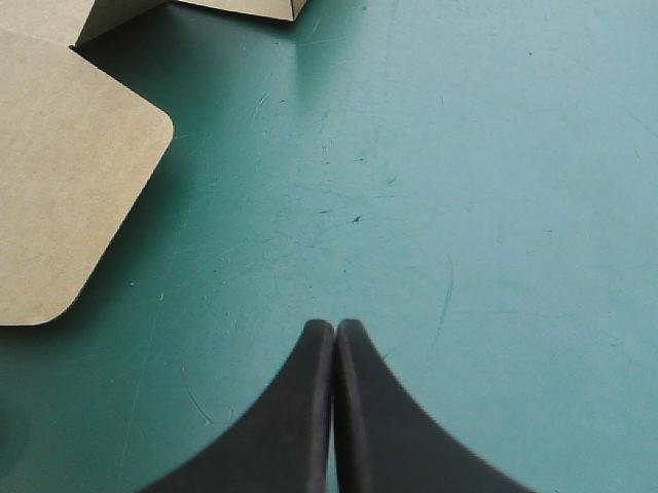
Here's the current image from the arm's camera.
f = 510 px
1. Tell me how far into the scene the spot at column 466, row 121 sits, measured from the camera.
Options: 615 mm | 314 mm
314 mm
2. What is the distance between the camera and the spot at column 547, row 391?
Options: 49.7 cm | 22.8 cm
22.8 cm
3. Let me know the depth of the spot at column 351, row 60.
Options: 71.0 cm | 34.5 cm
34.5 cm
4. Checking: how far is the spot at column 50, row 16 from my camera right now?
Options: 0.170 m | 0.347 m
0.347 m
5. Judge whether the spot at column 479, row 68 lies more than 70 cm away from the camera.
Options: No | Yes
No
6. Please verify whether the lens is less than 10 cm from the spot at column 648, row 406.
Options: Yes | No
No
